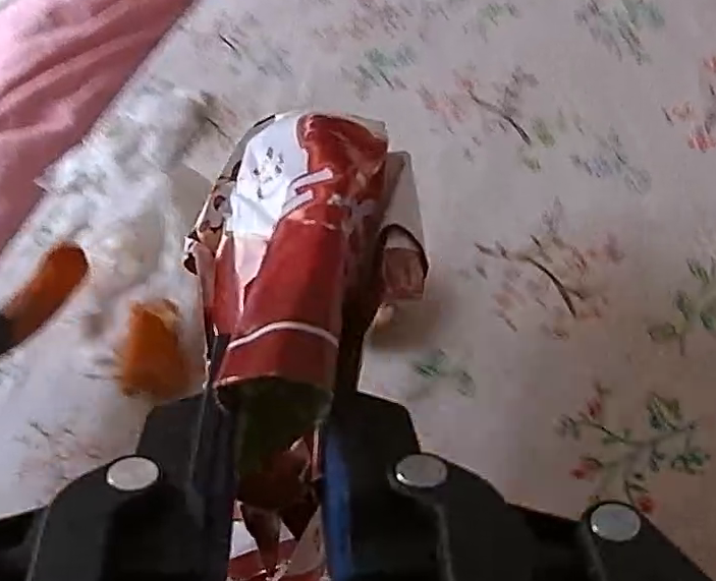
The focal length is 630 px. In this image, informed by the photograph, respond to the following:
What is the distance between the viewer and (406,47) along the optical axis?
309 millimetres

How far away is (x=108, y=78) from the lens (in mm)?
421

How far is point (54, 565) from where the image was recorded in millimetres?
59

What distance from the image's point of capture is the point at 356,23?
339mm

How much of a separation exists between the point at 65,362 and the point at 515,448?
0.205 m

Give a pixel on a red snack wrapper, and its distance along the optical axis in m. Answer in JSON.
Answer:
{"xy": [303, 252], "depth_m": 0.103}

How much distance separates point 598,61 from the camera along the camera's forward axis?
24.8cm

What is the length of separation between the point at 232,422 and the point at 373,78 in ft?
0.820

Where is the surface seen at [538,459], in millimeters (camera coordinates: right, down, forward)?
(52, 49, 171)

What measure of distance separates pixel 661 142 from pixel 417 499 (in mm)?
189

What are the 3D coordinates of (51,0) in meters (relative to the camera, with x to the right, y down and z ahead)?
(-0.275, -0.259, 0.474)

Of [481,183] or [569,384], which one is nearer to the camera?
[569,384]

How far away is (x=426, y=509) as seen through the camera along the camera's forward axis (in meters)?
0.077

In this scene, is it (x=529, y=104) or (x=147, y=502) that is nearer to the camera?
(x=147, y=502)

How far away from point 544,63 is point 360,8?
137mm

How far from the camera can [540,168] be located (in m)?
0.230

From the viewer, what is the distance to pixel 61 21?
1.482 feet

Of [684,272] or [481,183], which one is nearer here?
[684,272]
